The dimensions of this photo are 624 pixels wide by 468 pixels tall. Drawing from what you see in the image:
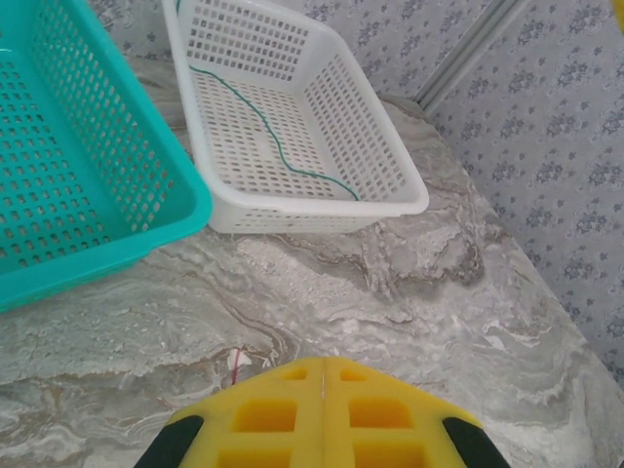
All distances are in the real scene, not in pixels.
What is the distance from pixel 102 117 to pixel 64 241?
113 mm

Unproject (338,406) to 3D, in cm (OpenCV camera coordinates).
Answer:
(0.4, 3.0, 6.8)

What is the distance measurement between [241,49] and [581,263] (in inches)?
26.81

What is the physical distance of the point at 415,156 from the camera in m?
0.70

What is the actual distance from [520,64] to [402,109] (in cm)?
23.4

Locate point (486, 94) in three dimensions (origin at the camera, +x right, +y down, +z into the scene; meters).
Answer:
(0.351, -0.291, 0.787)

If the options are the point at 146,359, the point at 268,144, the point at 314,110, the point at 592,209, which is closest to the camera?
the point at 146,359

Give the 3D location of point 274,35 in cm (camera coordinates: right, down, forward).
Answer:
(-6.0, -28.4, 54.3)

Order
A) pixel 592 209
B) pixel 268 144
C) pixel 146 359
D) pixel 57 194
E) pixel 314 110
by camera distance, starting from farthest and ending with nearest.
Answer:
1. pixel 592 209
2. pixel 314 110
3. pixel 268 144
4. pixel 57 194
5. pixel 146 359

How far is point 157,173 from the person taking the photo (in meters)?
0.30

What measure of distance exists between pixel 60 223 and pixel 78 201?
0.088 feet

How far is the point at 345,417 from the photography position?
65 millimetres

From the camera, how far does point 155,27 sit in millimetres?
498

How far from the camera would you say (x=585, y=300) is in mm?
686

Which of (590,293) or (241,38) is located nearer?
(241,38)

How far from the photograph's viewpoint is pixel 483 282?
0.58 meters

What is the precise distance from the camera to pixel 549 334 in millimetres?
586

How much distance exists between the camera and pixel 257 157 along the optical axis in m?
0.48

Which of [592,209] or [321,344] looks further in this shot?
[592,209]

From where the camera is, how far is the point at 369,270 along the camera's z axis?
0.48 meters

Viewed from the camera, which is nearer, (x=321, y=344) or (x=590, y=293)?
(x=321, y=344)

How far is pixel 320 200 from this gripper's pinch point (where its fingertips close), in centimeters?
25.9

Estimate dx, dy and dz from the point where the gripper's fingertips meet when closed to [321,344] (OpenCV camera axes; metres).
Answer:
(0.003, 0.076, 0.292)

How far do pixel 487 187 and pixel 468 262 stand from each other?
11.36 inches

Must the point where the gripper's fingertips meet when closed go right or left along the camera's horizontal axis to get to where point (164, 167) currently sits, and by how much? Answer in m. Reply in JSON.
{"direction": "left", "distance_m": 0.120}

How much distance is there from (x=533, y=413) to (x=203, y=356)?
0.42 meters

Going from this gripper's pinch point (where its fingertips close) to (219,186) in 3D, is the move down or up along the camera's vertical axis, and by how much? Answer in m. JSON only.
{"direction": "up", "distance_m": 0.072}
